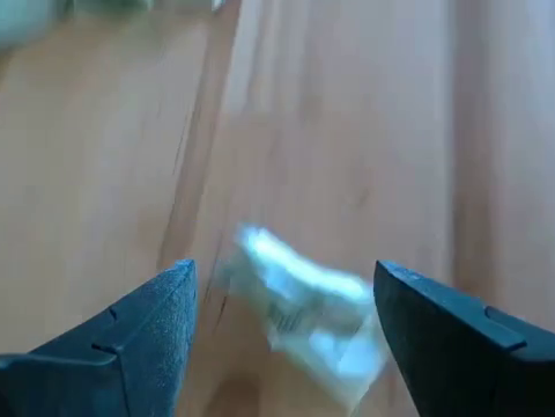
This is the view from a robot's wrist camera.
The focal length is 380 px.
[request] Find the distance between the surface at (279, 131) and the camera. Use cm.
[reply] 14.8 cm.
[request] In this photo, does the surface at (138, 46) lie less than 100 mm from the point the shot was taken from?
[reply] Nope.
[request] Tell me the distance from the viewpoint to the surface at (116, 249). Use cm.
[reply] 13.3 cm.
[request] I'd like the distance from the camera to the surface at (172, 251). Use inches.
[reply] 5.2 in.
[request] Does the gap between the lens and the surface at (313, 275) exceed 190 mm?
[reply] Nope.
